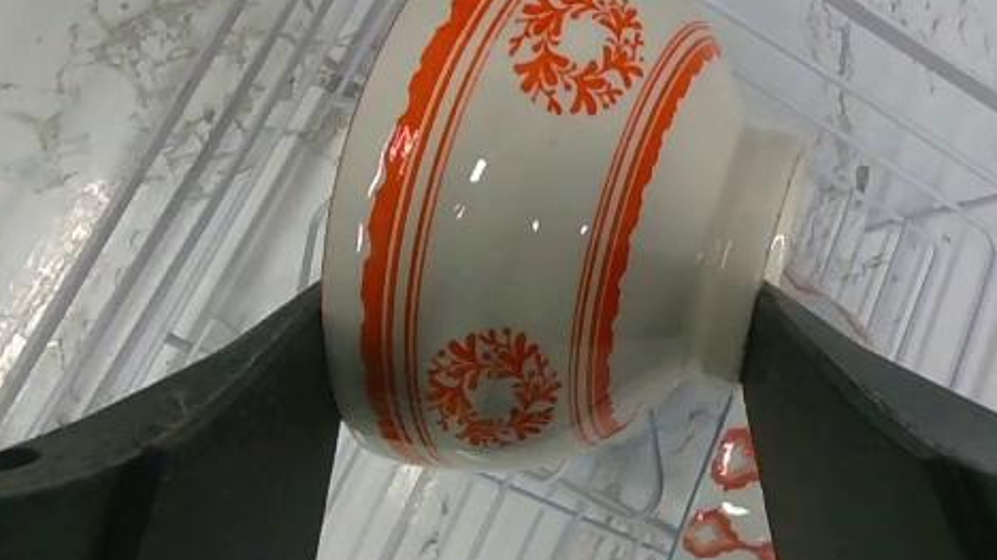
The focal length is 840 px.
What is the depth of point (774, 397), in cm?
12.3
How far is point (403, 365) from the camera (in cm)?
12.6
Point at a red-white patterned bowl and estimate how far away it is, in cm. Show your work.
Pixel: (554, 224)
Edge pixels: (345, 141), (755, 290)
Span in the image = sqrt((755 - 345)**2 + (290 - 141)**2) = 436 px
Physical span ~ 6.9 cm
Distance from the camera = focal length * physical span / span in the image = 840 * 6.9 / 436 = 13.3 cm
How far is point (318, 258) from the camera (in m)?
0.323
